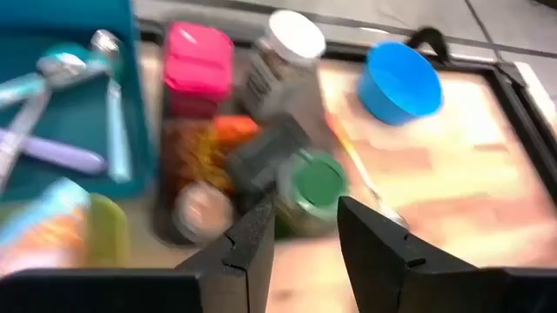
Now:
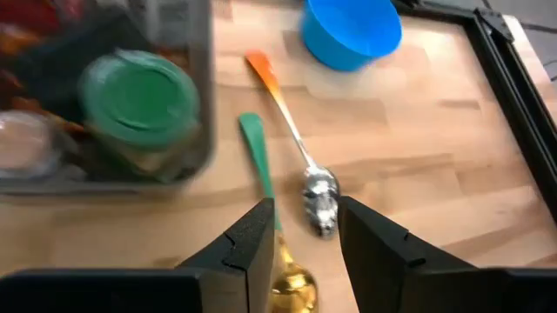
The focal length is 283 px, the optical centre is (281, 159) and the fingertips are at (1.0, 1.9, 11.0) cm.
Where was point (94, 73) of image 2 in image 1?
[289, 168]
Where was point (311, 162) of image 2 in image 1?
[382, 205]
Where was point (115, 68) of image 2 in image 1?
[302, 164]
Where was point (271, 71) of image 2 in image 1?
[342, 128]
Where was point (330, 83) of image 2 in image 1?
[386, 135]
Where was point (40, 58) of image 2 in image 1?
[247, 158]
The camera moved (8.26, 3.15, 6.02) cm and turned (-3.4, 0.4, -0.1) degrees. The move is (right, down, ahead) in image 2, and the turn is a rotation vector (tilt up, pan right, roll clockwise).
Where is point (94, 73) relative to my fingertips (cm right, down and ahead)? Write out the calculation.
In image 1: (289, 168)
Lens distortion: small
With the camera's turn undone = (289, 168) rotated by (3.4, -0.4, 0.1) degrees = (287, 151)
Disparity in x = 287 - 94 = 193 px
Pixels from centre = 287 - 281 = 6 px
Depth = (focal length * move right - pixels from centre * move ahead) / disparity = (283 * 8.26 - 6 * 6.02) / 193 = (2337.58 - 36.12) / 193 = 2301.46 / 193 = 11.9 cm
Right of the camera ≈ -8.0 cm
Down from the camera ≈ -3.7 cm
From the fingertips = (right, down, depth) - fingertips = (-8.0, -3.7, 11.9) - (1.0, 1.9, 11.0) = (-9.0, -5.6, 0.9) cm
Between the fingers? no
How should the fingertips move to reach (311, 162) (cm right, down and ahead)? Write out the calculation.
In image 1: (382, 205)
Lens distortion: small
With the camera's turn undone = (382, 205) rotated by (3.4, -0.4, 0.1) degrees = (379, 188)
Disparity in x = 379 - 311 = 68 px
Pixels from centre = 379 - 281 = 98 px
Depth = (focal length * move right - pixels from centre * move ahead) / disparity = (283 * 8.26 - 98 * 6.02) / 68 = (2337.58 - 589.96) / 68 = 1747.62 / 68 = 25.7 cm
Right of the camera = (x - centre x) * depth / focal length = (311 - 281) * 25.7 / 283 = 2.7 cm
Down from the camera = (y - centre y) * depth / focal length = (162 - 159) * 25.7 / 283 = 0.3 cm
From the fingertips = (right, down, depth) - fingertips = (2.7, 0.3, 25.7) - (1.0, 1.9, 11.0) = (1.7, -1.6, 14.7) cm
Between the fingers? no
